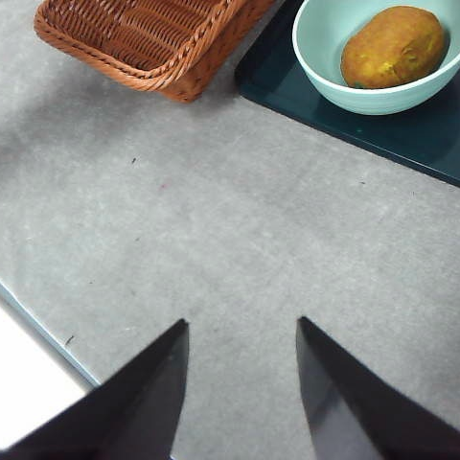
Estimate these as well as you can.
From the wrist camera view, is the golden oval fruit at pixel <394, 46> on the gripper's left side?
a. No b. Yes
a
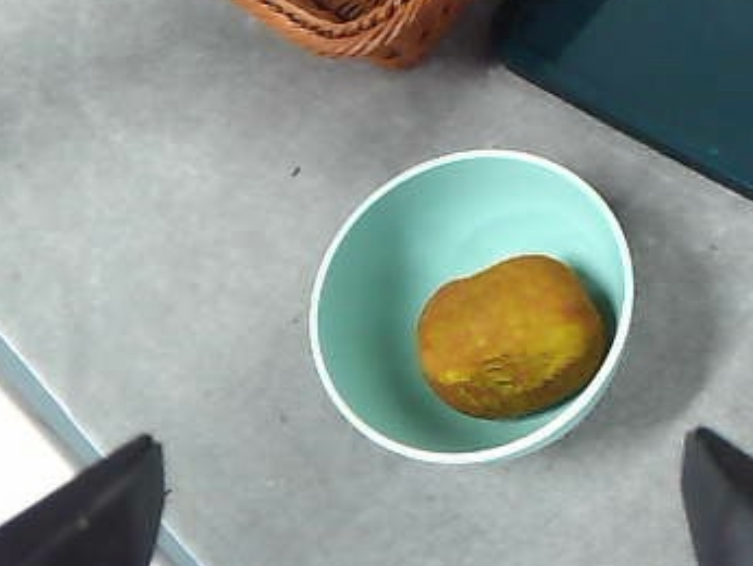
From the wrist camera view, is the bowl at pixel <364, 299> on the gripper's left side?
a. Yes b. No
a
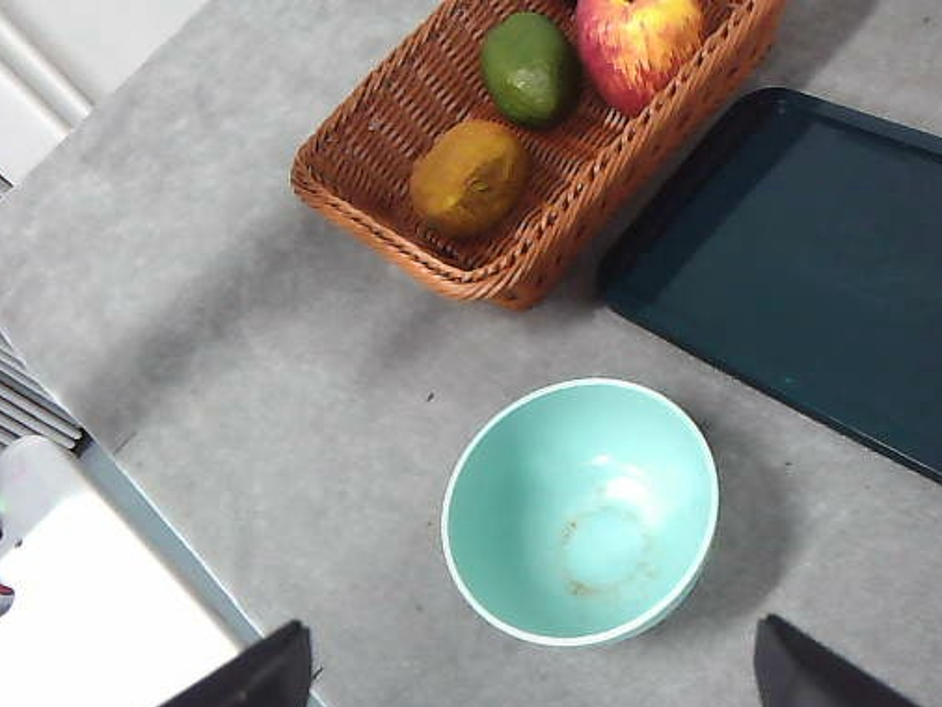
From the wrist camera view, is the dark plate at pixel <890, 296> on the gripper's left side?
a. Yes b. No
b
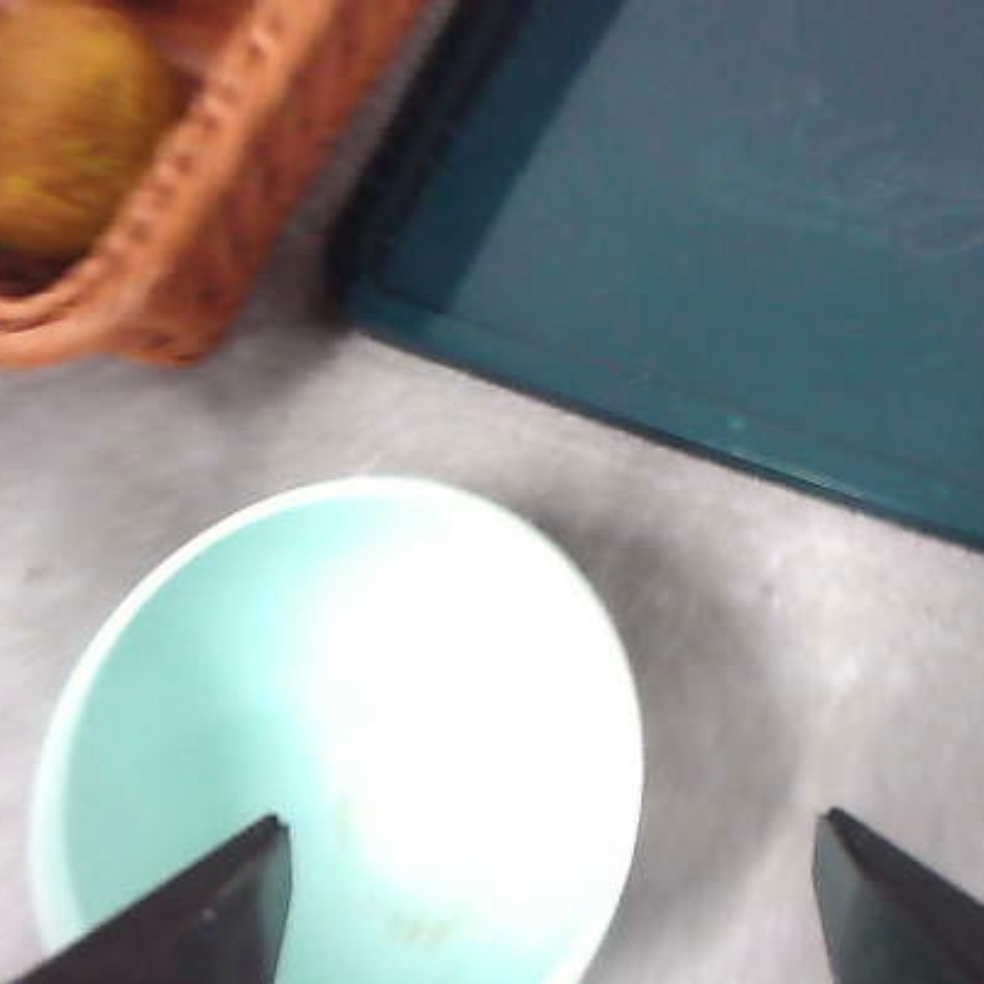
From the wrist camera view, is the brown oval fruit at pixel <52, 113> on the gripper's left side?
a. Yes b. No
a
